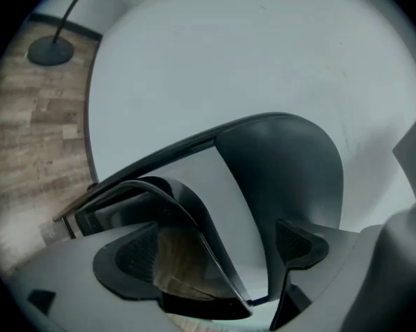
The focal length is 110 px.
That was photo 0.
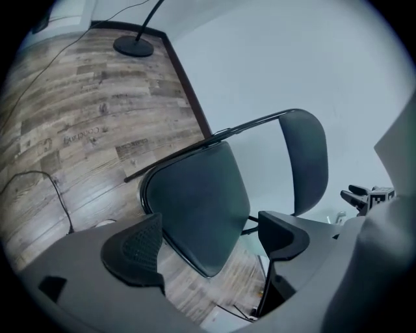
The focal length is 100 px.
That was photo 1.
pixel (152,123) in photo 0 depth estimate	0.208 meters
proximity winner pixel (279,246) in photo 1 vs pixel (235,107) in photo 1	pixel (279,246) in photo 1
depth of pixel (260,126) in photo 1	0.590 meters
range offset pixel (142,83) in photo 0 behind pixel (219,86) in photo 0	0.045 meters
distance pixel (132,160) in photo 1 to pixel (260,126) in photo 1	0.801 meters
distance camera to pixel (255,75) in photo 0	0.154 meters
